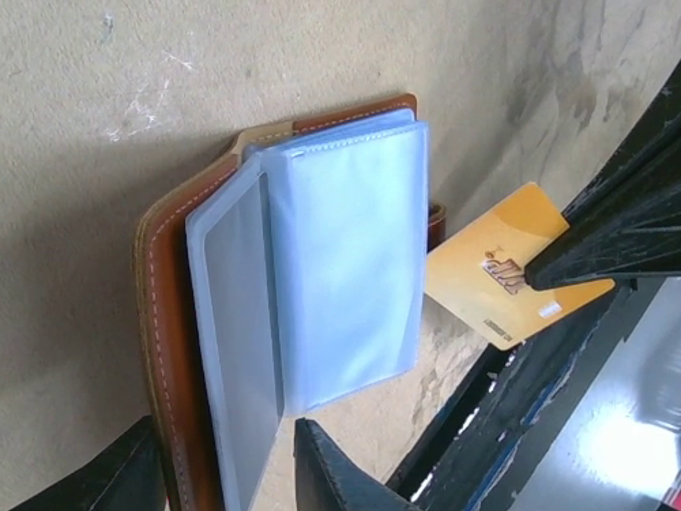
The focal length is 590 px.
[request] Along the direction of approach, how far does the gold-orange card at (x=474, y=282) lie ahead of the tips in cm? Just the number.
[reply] 8.5
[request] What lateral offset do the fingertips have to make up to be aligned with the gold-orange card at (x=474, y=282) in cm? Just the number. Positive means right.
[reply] 9.1
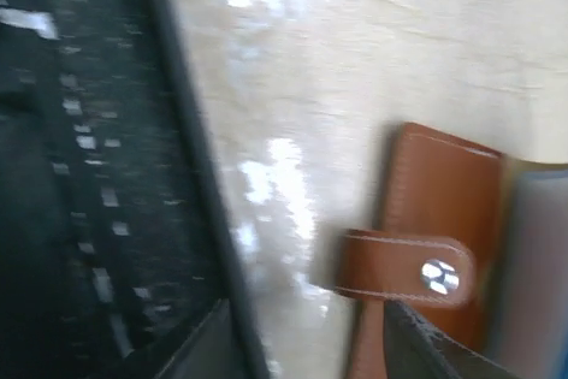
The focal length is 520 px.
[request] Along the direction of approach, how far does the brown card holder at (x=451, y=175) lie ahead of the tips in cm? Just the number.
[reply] 5.5
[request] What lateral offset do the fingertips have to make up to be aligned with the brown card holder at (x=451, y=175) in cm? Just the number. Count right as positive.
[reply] 5.0
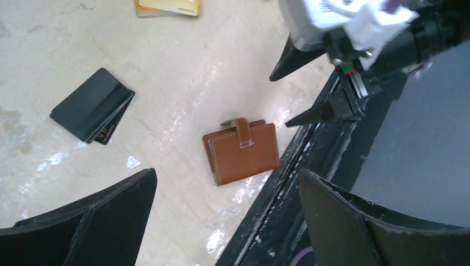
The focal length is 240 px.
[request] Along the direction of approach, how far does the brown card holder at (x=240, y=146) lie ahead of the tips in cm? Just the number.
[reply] 13.7
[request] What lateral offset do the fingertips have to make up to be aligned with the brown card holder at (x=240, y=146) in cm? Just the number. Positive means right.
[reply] 1.1
